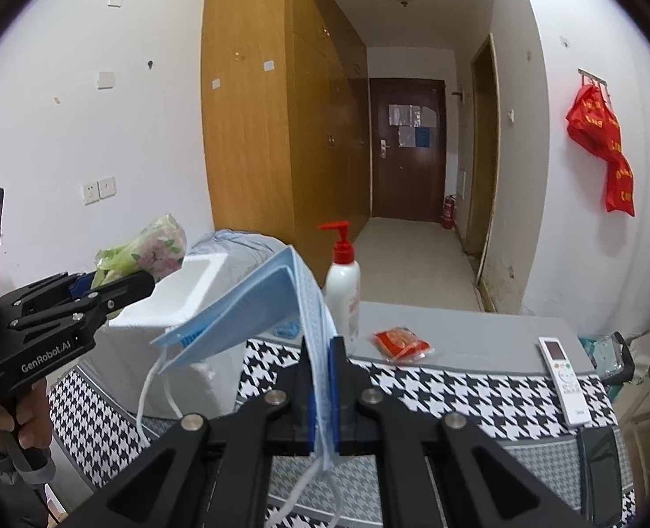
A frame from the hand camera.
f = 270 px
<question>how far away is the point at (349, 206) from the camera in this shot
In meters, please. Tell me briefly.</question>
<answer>Seen from the camera, the point at (349, 206) lies at a depth of 2.67 m.</answer>
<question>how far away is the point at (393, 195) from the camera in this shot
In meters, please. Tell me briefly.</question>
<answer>Seen from the camera, the point at (393, 195) lies at a depth of 3.67 m.</answer>
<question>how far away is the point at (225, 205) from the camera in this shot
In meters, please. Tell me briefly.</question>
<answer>Seen from the camera, the point at (225, 205) lies at a depth of 1.59 m.</answer>
